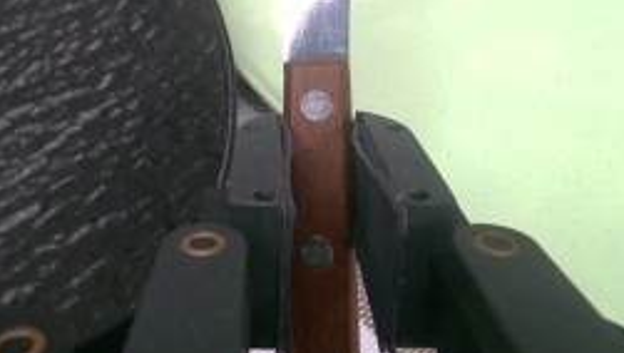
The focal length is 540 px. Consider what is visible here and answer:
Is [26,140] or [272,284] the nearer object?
[272,284]

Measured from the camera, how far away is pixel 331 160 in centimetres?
9.4

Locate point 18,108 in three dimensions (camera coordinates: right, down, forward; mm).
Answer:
(-98, -23, 170)

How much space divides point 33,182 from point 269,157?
0.112 meters

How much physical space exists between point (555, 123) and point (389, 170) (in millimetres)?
128

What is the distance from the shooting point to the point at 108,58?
17.3 centimetres

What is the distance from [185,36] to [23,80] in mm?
58

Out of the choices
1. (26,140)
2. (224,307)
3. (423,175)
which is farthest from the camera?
(26,140)

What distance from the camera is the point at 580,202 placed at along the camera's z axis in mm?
181

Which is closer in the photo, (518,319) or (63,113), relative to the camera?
(518,319)

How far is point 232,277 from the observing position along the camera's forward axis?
0.064 metres

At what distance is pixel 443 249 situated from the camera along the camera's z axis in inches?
2.95

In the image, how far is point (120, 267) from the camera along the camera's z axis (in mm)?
153

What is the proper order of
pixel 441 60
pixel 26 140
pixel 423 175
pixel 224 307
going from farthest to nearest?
pixel 441 60 > pixel 26 140 > pixel 423 175 > pixel 224 307

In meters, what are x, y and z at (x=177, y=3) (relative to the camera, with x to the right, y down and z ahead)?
(-0.045, -0.057, 0.172)

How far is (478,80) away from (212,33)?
9.3cm

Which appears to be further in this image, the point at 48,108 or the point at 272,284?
the point at 48,108

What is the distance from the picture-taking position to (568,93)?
19.1cm

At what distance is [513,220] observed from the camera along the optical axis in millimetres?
178

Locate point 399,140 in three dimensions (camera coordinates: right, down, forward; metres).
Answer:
(0.015, -0.006, 0.094)

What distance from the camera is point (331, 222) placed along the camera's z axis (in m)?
0.092

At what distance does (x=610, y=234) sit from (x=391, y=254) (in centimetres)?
13.1

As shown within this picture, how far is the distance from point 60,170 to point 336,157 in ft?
0.358
